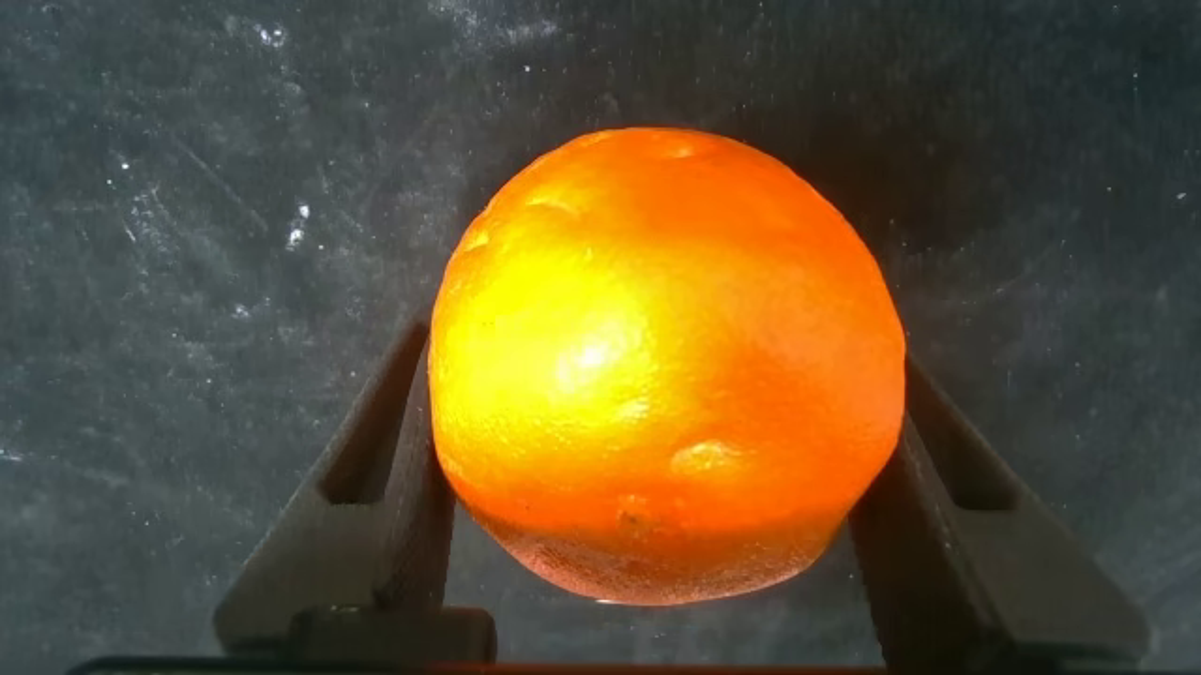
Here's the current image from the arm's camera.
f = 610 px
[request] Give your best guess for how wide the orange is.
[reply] About 6.2 centimetres
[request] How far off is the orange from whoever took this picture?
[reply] About 6.6 centimetres
